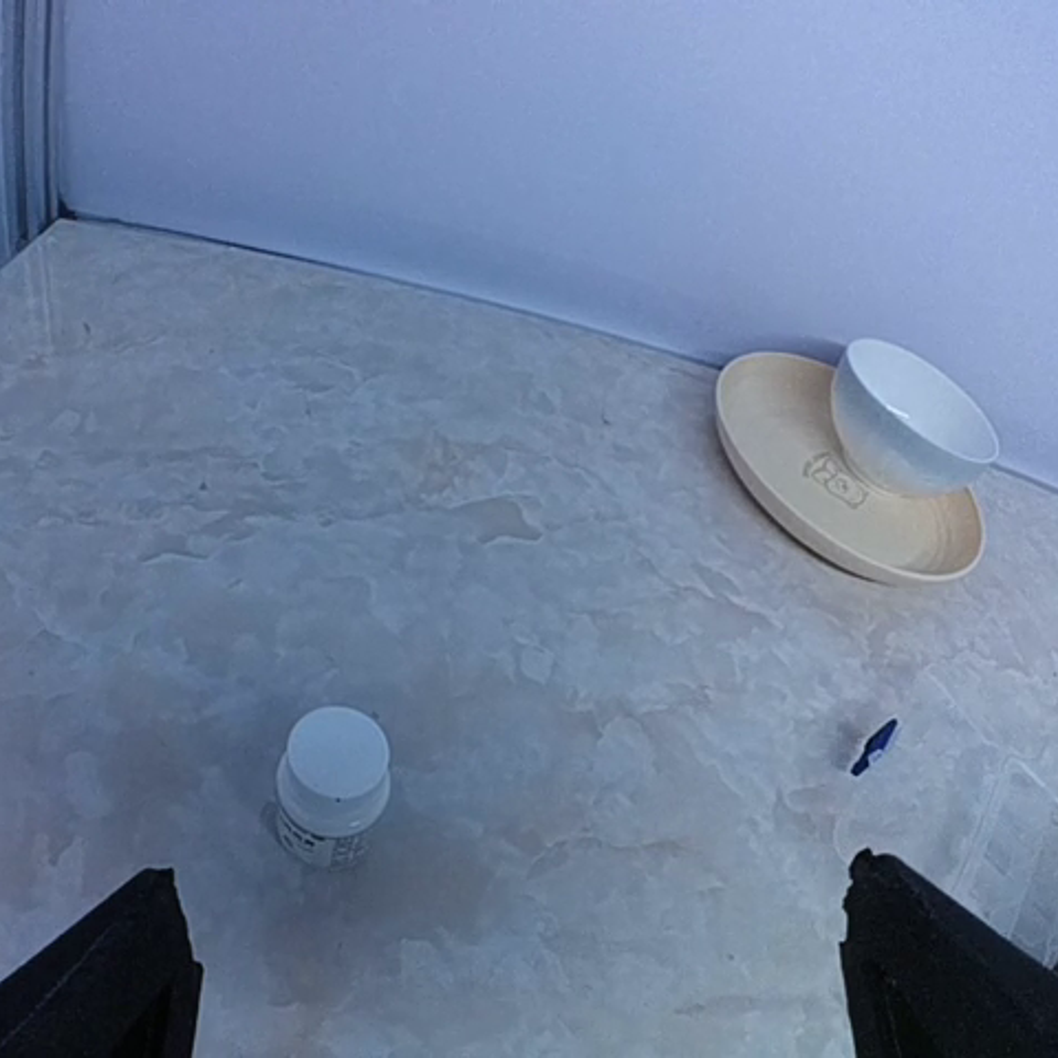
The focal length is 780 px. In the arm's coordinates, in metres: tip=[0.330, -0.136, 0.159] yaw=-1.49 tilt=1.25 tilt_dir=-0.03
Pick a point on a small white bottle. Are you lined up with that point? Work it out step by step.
Small white bottle: at (331, 781)
Going straight down, the gripper lands at: (368, 1038)
Offset right in the image ~ -0.021 m
Offset up in the image ~ 0.060 m
Image right, in the arm's axes = (cos(yaw), sin(yaw)) = (cos(-1.49), sin(-1.49)) = (0.081, -0.997)
Image up, in the arm's axes = (-sin(yaw), cos(yaw)) = (0.997, 0.081)
Move = offset right * image right + offset up * image up = -0.021 * (0.081, -0.997) + 0.060 * (0.997, 0.081) = (0.058, 0.026) m
New position = tip + move = (0.330, -0.136) + (0.058, 0.026) = (0.388, -0.110) m
Length of the move = sqrt(0.058**2 + 0.026**2) = 0.064 m
Lined up (within 0.02 m)? 0.064 >= 0.02, so no
